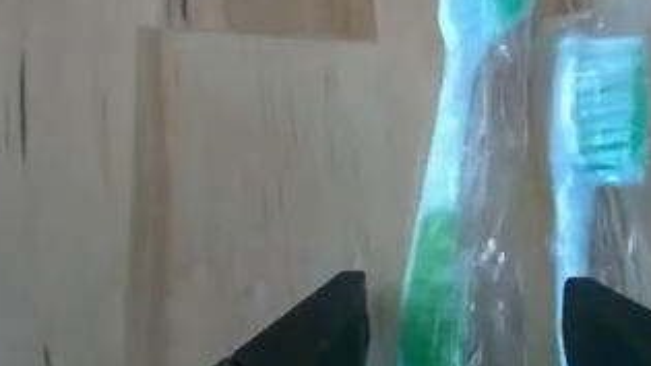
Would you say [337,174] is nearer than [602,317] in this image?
No

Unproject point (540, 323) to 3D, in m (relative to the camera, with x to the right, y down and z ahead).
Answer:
(0.036, 0.024, 0.110)

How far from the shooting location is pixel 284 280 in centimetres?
10.6

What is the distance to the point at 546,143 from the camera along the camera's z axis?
12.1cm

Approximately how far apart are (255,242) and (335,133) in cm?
2.3

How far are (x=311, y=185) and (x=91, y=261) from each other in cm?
3.5

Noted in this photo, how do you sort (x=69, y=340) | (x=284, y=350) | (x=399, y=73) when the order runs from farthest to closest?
(x=399, y=73) → (x=69, y=340) → (x=284, y=350)

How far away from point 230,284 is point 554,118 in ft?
0.217

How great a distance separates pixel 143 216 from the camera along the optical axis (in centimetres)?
10.6

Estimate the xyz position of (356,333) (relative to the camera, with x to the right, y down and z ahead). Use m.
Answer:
(0.004, 0.021, 0.092)

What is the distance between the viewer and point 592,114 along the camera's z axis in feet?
0.391

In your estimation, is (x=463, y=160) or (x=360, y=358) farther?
(x=463, y=160)

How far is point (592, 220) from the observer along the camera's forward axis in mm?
117

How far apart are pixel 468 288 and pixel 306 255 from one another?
2.7 cm

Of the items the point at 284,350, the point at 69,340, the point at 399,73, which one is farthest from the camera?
the point at 399,73

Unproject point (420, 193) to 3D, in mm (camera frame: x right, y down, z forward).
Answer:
(17, 2, 114)

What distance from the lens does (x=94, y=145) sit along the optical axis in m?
0.109

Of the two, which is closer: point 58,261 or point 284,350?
point 284,350

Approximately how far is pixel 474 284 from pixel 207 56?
0.194 ft

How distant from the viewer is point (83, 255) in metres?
0.103

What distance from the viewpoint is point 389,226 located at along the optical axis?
112 mm

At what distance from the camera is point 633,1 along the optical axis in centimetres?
13.4

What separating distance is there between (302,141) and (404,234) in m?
0.023
